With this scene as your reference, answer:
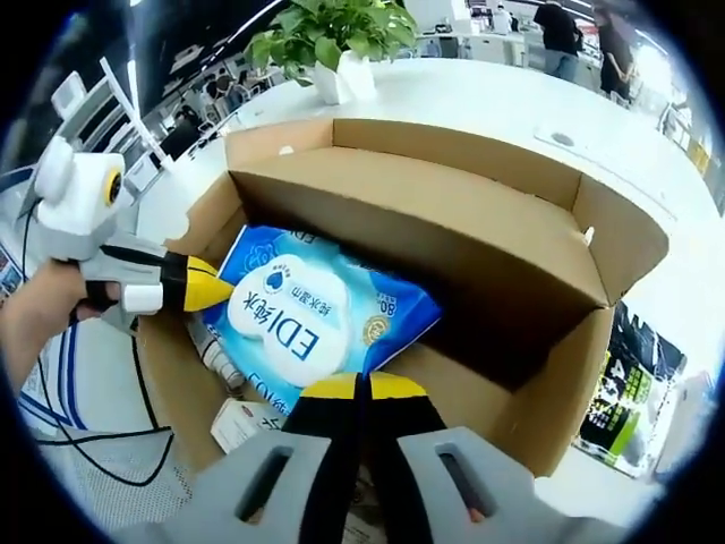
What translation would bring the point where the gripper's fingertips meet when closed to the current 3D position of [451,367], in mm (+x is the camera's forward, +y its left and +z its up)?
(8, -45, -9)

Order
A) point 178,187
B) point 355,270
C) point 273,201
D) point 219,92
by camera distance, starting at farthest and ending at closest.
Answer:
point 219,92 > point 178,187 > point 273,201 > point 355,270

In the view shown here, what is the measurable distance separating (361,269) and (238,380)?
129mm

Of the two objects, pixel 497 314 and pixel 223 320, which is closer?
pixel 497 314

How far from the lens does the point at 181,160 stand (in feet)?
2.855

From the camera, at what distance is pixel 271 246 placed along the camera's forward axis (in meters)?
0.182

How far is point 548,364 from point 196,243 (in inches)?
11.24

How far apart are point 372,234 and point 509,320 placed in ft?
0.274

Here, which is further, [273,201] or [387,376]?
[273,201]

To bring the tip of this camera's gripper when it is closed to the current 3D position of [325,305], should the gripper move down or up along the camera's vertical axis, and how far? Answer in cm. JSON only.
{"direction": "up", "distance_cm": 3.2}

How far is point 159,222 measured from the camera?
472 millimetres

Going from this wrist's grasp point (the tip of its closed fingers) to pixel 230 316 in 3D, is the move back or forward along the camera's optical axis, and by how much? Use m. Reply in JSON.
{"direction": "forward", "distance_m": 0.032}

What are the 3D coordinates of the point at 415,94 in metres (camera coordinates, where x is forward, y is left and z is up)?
(0.398, -0.111, 0.365)

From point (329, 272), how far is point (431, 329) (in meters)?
0.078

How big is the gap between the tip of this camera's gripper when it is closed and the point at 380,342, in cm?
1.7

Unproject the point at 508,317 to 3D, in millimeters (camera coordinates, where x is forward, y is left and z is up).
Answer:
(97, -70, -24)

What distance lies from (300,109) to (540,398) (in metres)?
0.729

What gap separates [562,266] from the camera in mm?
68

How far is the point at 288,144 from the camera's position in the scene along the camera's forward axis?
0.794ft

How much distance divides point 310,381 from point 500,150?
0.236 metres

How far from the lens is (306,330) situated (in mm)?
137

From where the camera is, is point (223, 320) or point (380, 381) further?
point (223, 320)

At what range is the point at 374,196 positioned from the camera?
0.113 m

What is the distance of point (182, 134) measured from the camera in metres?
1.694

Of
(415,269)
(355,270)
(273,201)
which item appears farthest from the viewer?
(273,201)

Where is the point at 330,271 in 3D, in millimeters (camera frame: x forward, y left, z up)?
(154, 21, -3)

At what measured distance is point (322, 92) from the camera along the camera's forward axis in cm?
45.6
